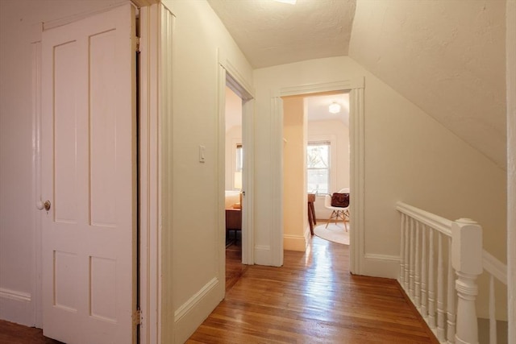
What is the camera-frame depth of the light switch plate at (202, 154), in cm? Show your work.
Edges: (202, 145), (202, 163)
True size across the view: about 12.7 cm
Apparent size = 163 - 145 = 18 px
Focal length: about 230 px
Distance = focal length * true size / apparent size = 230 * 12.7 / 18 = 162.3 cm
